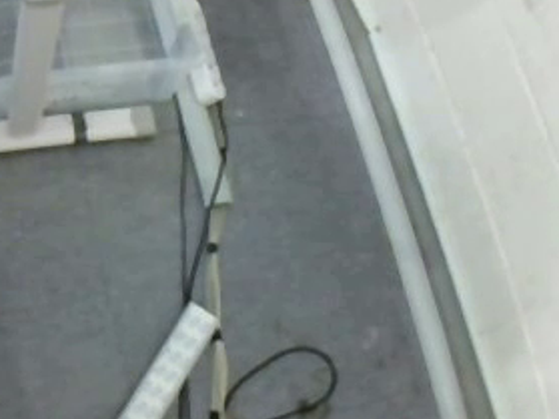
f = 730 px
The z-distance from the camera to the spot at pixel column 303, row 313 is 134.5 cm.
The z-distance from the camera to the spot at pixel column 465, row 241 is 139.4 cm.
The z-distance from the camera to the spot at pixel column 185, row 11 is 138.5 cm.
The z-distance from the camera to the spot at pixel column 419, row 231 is 148.2 cm.
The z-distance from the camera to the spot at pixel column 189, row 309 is 124.5 cm.
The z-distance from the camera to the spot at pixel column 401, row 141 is 152.9 cm.
